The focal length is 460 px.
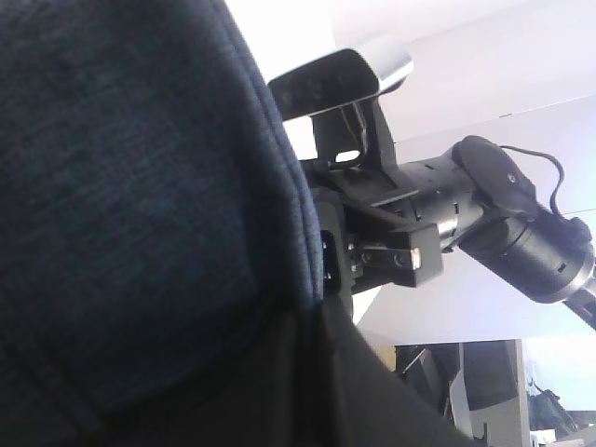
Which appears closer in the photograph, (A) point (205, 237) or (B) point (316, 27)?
(A) point (205, 237)

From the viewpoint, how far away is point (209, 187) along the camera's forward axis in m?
0.107

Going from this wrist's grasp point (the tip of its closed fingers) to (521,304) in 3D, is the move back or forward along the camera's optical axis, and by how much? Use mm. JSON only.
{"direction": "forward", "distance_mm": 1291}

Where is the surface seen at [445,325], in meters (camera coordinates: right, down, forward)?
(0.498, 0.396, 1.556)

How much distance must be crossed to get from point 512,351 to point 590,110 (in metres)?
1.077

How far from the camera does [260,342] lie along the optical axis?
0.093m

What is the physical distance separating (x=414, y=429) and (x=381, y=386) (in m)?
0.013

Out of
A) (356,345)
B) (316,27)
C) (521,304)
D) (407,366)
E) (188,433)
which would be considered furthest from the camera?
(407,366)

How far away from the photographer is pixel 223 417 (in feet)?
0.221

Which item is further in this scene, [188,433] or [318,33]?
[318,33]

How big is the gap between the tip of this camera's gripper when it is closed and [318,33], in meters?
0.706

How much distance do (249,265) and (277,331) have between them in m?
0.023

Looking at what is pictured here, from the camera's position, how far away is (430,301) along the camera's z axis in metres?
1.545

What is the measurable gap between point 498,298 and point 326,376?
1.508 m

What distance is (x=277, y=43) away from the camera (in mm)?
592

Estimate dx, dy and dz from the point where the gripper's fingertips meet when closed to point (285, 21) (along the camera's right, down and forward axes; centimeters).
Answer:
(-2.0, -28.9, 50.7)

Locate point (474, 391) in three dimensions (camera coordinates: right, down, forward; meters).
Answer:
(0.737, 0.766, 1.932)

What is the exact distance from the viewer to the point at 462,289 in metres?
1.478

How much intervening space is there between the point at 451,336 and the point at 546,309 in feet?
1.034

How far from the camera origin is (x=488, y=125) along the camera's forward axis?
1.516 m

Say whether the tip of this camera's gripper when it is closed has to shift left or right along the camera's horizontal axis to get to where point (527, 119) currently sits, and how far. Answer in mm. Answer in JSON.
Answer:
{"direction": "right", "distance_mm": 729}

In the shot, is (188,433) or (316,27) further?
(316,27)

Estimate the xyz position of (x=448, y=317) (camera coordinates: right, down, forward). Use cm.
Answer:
(50.3, 36.4, 154.0)

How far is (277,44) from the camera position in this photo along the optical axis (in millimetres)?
592

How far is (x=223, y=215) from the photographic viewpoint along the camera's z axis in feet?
0.359

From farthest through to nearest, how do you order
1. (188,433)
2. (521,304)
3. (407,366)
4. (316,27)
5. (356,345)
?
1. (407,366)
2. (521,304)
3. (316,27)
4. (356,345)
5. (188,433)

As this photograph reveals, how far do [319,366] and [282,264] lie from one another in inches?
1.11
